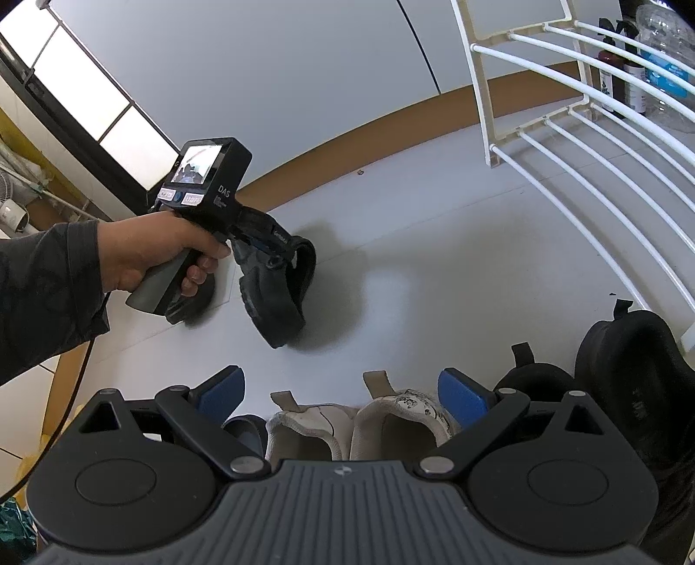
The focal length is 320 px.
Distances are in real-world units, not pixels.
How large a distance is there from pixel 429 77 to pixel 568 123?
280mm

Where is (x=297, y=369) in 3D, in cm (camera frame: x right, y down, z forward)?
(-6.4, 10.4, 43.6)

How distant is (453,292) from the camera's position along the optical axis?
1.271 ft

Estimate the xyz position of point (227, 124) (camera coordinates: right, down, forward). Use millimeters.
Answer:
(-216, -316, 512)

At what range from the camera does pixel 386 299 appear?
431 millimetres

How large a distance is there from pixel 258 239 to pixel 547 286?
0.341 metres

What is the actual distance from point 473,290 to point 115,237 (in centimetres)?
39.5

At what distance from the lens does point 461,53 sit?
0.417 metres

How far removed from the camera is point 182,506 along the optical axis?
42 millimetres

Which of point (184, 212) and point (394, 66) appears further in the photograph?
point (394, 66)

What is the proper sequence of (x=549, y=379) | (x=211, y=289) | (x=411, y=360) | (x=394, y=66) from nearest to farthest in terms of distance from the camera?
(x=549, y=379)
(x=411, y=360)
(x=394, y=66)
(x=211, y=289)

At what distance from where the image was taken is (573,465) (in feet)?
0.155

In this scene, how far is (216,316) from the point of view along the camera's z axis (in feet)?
1.947

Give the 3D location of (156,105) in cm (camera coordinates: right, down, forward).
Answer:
(-35.1, -35.4, 44.9)

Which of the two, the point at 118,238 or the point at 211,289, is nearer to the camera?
the point at 118,238

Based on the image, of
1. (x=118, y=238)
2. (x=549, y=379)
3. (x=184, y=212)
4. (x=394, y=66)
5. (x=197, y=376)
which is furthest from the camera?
(x=197, y=376)

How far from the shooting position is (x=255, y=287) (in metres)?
0.390

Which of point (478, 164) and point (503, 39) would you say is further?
point (478, 164)

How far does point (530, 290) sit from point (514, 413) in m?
0.319

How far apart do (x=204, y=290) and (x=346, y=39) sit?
21.30 inches

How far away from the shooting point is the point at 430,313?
387mm

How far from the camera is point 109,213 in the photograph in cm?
118.3

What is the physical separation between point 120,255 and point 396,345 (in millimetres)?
321
